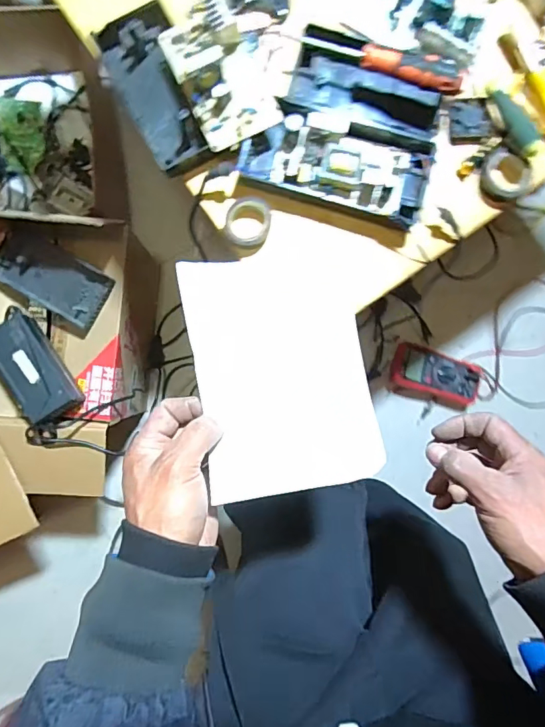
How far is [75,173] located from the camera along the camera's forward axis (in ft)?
3.134

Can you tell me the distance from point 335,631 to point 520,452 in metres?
0.250

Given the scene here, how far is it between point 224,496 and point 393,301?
75.9cm

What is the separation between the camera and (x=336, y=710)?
0.426m

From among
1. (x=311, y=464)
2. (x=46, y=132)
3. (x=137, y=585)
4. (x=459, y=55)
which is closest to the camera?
(x=137, y=585)

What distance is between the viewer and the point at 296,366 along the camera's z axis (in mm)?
374

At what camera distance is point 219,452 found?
36.3 centimetres

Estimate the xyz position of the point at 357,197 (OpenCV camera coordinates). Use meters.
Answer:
(0.083, -0.163, 0.460)

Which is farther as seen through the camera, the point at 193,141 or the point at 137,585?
the point at 193,141

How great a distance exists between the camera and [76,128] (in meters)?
0.978

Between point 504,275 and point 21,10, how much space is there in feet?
3.554

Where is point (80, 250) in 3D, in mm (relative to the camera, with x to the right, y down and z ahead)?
(-300, -177, 737)

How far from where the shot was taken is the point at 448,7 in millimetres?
456

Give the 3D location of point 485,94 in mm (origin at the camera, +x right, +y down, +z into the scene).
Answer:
(214, -270, 473)

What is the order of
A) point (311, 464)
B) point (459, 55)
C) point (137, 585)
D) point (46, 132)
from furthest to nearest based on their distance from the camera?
point (46, 132) → point (459, 55) → point (311, 464) → point (137, 585)

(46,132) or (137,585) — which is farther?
(46,132)

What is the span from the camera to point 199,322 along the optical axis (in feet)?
1.191

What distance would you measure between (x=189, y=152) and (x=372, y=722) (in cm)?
55.6

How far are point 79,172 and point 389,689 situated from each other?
1002mm

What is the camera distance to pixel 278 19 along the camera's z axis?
47.2cm

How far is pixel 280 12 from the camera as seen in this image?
1.545ft

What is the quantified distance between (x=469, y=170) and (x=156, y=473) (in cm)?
41.4

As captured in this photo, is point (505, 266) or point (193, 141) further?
point (505, 266)
